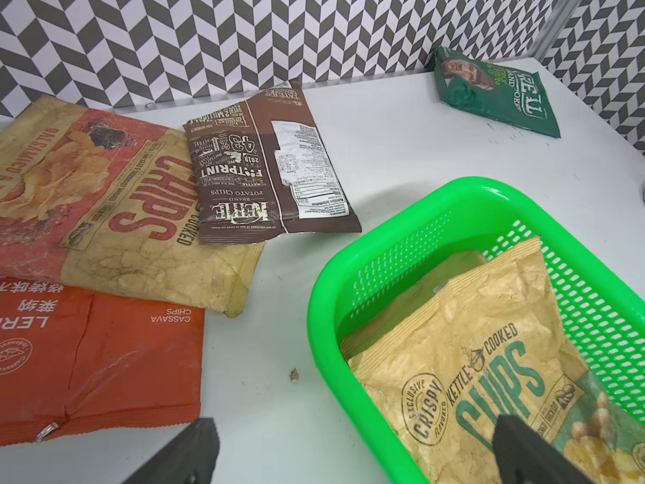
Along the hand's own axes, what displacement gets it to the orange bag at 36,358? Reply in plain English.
The hand-frame displacement from the fingertips to the orange bag at 36,358 is 0.222 m to the left, 0.071 m down and 0.096 m forward.

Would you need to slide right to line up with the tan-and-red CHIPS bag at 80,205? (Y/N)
N

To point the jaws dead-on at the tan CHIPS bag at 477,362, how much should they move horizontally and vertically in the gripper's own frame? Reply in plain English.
In the tool frame, pointing the fingers straight at the tan CHIPS bag at 477,362 calls for a shift of 0.119 m to the right and 0.104 m down.

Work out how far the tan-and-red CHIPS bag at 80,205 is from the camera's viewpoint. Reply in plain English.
In this image, the depth of the tan-and-red CHIPS bag at 80,205 is roughly 0.263 m.

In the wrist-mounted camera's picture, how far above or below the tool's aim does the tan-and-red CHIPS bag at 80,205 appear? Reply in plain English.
Viewed through the wrist-mounted camera, the tan-and-red CHIPS bag at 80,205 is displaced vertically from the gripper's boresight by 0.006 m up.

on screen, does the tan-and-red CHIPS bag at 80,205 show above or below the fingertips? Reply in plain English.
The tan-and-red CHIPS bag at 80,205 appears above the fingertips in the camera image.

